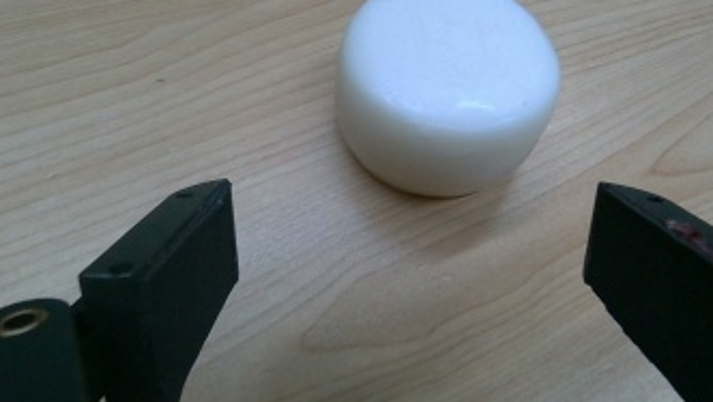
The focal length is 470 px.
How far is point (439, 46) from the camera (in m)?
0.13
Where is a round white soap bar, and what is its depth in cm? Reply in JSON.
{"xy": [452, 67], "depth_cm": 12.7}
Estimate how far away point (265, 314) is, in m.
0.13
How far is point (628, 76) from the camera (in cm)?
18.0
